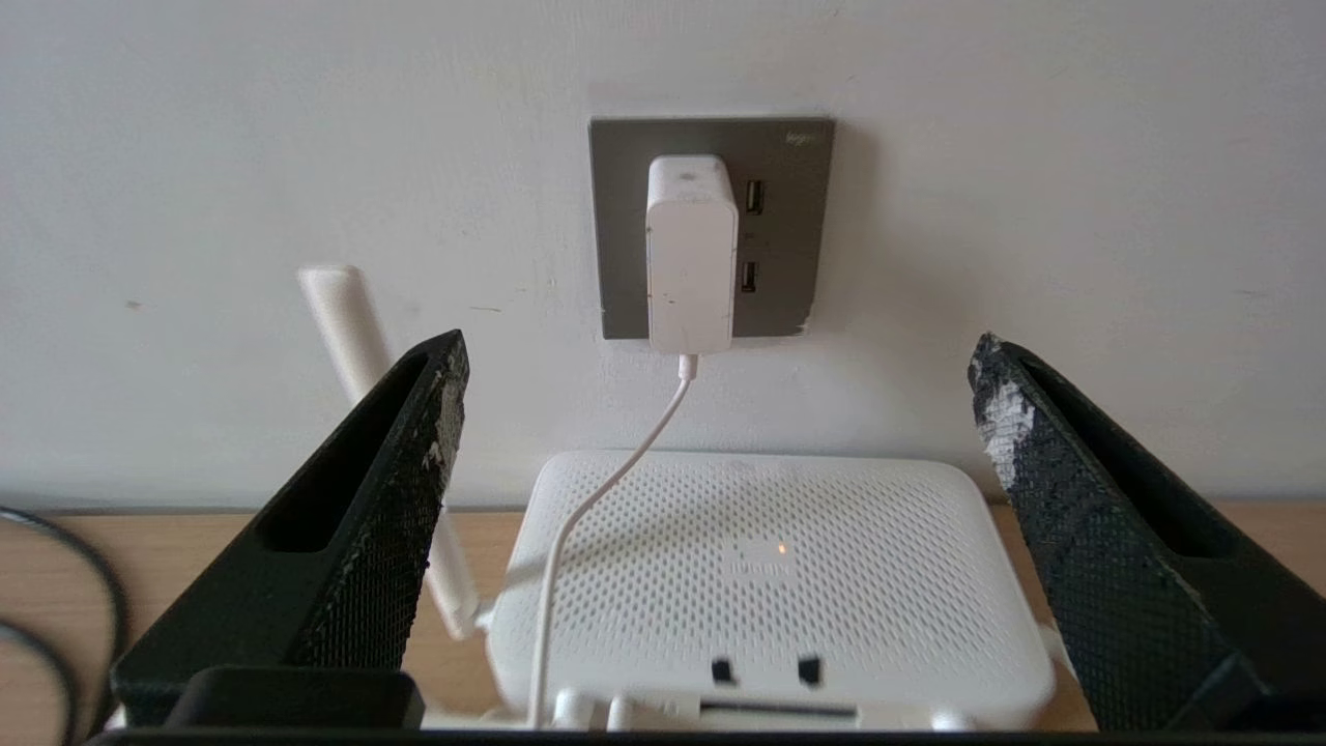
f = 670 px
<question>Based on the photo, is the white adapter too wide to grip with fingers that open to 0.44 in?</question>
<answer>Yes.</answer>
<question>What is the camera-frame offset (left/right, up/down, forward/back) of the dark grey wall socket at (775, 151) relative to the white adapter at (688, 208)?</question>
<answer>1.2 in right, 1.1 in up, 1.2 in forward.</answer>
